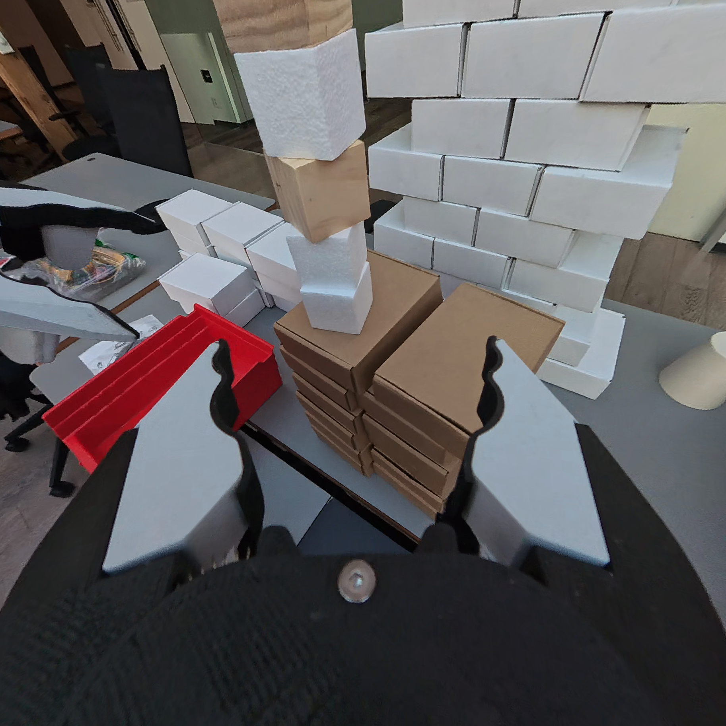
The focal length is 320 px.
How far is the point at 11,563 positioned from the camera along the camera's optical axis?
1131mm

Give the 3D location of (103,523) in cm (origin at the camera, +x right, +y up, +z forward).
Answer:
(-5.0, -3.1, 6.2)

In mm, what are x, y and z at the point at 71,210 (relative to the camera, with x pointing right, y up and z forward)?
(-210, 110, 229)

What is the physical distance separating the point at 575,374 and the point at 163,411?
55.3 cm

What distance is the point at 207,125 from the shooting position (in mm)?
4205

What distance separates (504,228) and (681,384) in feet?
1.231

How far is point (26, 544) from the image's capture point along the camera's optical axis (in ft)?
3.822

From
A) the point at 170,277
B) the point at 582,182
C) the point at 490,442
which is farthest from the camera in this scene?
the point at 170,277

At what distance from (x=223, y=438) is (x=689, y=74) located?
389 mm

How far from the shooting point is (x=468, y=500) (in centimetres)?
7.2

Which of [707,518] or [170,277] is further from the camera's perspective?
[170,277]

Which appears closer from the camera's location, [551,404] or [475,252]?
[551,404]

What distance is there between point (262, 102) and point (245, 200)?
39.11 inches

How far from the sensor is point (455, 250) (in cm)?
44.3

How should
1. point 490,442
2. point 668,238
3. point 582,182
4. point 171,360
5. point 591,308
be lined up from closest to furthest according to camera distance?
point 490,442, point 582,182, point 591,308, point 171,360, point 668,238

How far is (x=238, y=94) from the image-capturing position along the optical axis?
3.749 meters

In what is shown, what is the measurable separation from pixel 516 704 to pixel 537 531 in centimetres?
2.7

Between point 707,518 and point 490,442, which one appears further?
point 707,518

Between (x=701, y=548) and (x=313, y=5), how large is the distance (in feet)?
2.023

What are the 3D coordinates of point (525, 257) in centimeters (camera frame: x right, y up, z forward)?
(20.1, 13.1, 39.4)

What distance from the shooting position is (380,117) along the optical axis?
377.1 centimetres

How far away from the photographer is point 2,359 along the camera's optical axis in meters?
0.946

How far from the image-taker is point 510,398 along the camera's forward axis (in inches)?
3.67
